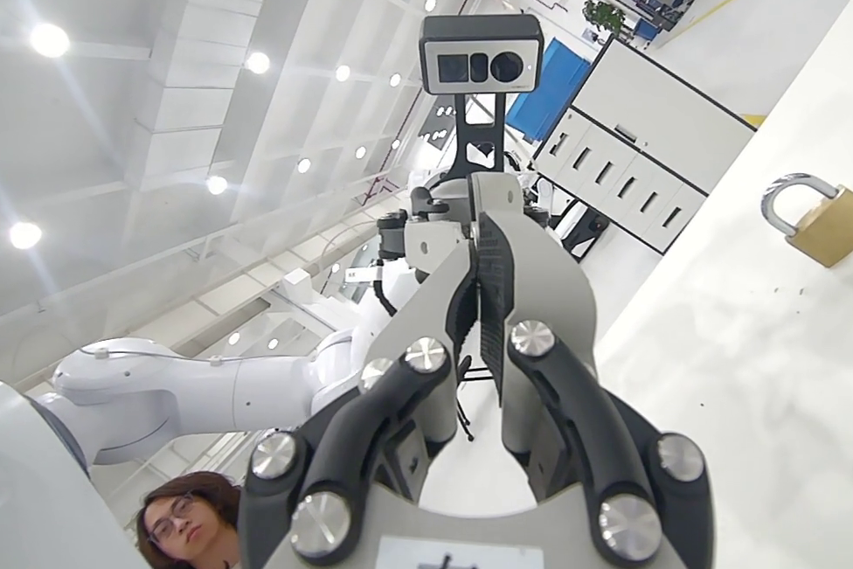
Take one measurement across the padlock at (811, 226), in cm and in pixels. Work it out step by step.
Real size ≈ 4.5 cm
Opposite edges: (796, 249), (838, 186)
Apparent size = √((838 - 796)² + (249 - 186)²) = 76 px
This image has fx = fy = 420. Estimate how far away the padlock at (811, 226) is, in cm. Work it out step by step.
Depth = focal length · real size / apparent size = 420 · 4.5 / 76 = 24.9 cm
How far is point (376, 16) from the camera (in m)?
5.47
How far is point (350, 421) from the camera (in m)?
0.08
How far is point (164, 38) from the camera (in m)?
3.22
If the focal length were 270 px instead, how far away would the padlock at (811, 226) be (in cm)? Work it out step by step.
Depth = focal length · real size / apparent size = 270 · 4.5 / 76 = 16.0 cm
